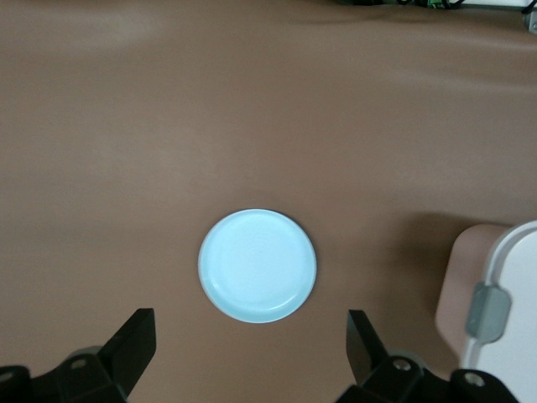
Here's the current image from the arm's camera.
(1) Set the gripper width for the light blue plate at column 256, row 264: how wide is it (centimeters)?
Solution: Around 19 cm across.
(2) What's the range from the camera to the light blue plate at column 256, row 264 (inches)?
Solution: Approximately 21 in.
